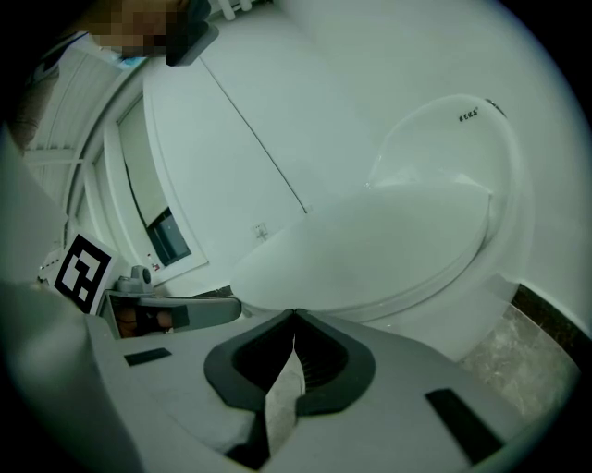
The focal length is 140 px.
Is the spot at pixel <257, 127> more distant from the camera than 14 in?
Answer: yes
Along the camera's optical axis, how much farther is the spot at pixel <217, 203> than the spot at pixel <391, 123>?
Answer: Around 12.7 in deeper.
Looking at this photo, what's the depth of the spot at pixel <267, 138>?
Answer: 31.4 in.
